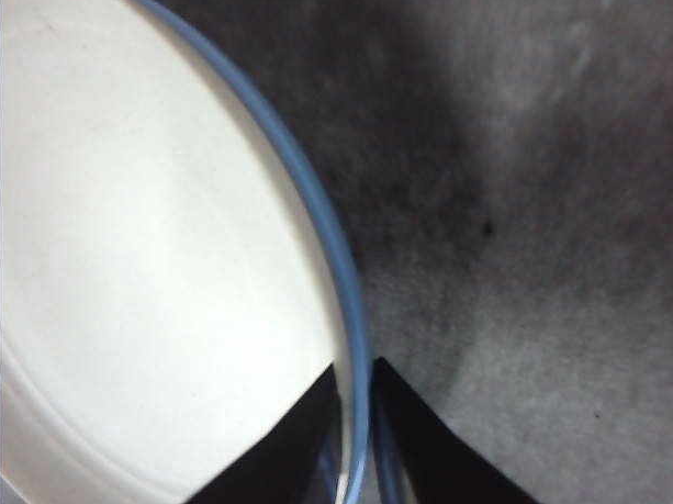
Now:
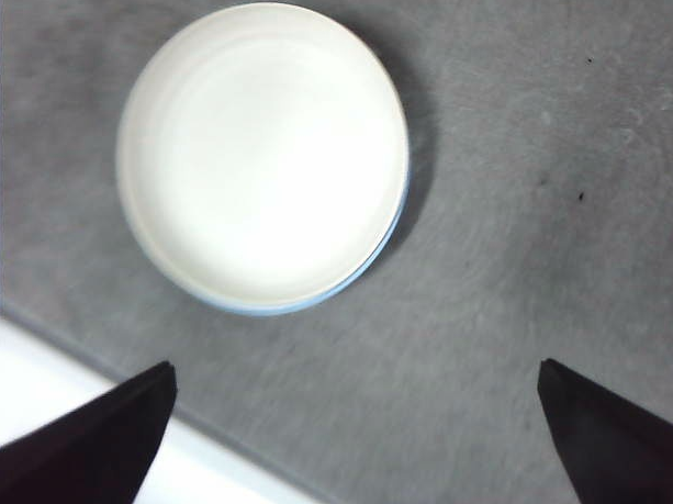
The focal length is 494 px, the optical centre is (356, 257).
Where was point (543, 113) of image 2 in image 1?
[360, 62]
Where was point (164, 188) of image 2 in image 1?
out of view
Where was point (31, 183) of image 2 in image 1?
out of view
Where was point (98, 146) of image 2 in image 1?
out of view
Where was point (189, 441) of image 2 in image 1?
out of view
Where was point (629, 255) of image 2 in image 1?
[614, 367]
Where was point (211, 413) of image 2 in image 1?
out of view
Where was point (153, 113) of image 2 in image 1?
out of view
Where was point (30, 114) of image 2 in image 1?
out of view
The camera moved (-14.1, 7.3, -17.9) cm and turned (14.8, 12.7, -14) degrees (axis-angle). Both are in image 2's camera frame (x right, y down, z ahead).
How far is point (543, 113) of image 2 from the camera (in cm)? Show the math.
Match in image 1: (360, 62)
Lens distortion: small
Corrected for the turn = (360, 62) rotated by (-14.8, -12.7, 14) degrees = (283, 190)
Disparity in x = 283 - 543 = -260 px
Pixels from centre = 283 - 356 = -73 px
Depth = (focal length · move right - pixels from centre · move ahead) / disparity = (494 · (-14.1) - (-73) · (-17.9)) / (-260) = (-6965.4 - 1306.7) / (-260) = -8272.1 / (-260) = 31.8 cm
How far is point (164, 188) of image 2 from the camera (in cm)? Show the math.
Match in image 1: out of view, so can't triangulate
Estimated depth ≈ 37.1 cm
